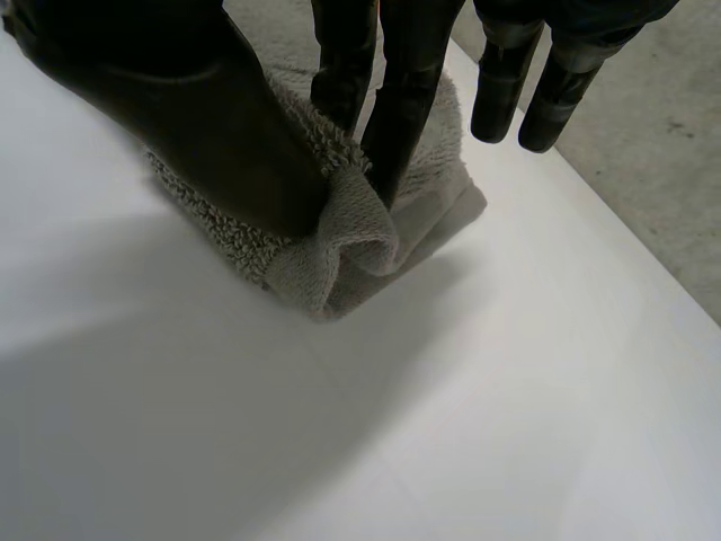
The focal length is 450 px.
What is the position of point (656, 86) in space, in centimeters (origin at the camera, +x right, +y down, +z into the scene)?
(34.1, -20.6, 50.0)

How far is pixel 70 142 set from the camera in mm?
264

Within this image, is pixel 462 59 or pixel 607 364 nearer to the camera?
pixel 607 364

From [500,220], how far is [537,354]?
5.08 inches

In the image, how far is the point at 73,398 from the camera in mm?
206

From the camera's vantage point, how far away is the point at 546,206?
460mm

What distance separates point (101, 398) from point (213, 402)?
0.170 feet

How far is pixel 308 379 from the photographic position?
25.8 centimetres

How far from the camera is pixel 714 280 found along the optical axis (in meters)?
0.504

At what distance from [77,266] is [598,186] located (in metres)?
0.566

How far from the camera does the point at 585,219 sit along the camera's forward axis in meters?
0.488

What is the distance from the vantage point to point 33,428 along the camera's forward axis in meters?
0.195

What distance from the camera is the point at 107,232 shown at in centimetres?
24.9

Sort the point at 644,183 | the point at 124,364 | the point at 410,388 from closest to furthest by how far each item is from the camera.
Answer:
the point at 124,364, the point at 410,388, the point at 644,183

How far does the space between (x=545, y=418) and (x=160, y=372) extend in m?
0.263

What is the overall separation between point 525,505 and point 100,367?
0.858ft

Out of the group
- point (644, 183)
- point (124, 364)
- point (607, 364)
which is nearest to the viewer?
point (124, 364)

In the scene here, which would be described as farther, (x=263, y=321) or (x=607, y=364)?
(x=607, y=364)

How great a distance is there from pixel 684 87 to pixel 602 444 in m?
0.406

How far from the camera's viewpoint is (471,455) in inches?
11.00

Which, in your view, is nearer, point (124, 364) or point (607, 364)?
point (124, 364)

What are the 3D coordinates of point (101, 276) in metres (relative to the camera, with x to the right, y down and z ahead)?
(-0.137, 0.005, 0.237)

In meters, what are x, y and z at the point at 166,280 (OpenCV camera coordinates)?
(-0.108, 0.008, 0.250)
